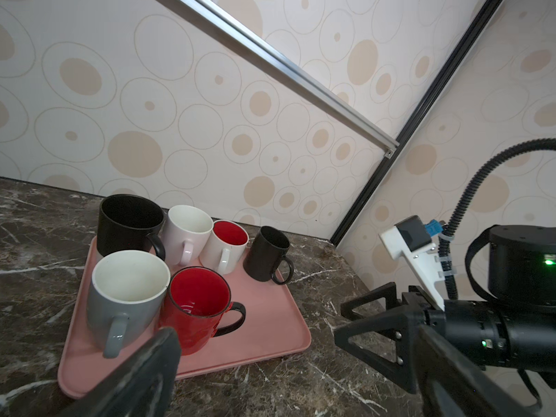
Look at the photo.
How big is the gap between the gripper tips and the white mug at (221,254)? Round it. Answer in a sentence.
Measured at the fingertips, my distance to the white mug at (221,254) is 40 cm.

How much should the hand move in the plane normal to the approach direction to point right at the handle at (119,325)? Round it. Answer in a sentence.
The alignment correction needed for the handle at (119,325) in the end effector's frame is 18 cm to the left and 12 cm down.

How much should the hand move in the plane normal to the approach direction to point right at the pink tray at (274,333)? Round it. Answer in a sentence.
To center the pink tray at (274,333) on the tool axis, the gripper moves 4 cm to the left and 32 cm down.

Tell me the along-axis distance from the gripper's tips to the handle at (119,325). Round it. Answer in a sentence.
The forward distance from the fingertips along the gripper's axis to the handle at (119,325) is 10 cm.

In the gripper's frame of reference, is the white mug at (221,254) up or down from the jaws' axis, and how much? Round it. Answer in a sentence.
For the arm to point straight at the white mug at (221,254), its up/down shift in gripper coordinates is 20 cm down.

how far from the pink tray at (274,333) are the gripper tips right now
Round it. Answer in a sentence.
The Euclidean distance from the gripper fingertips to the pink tray at (274,333) is 40 cm.

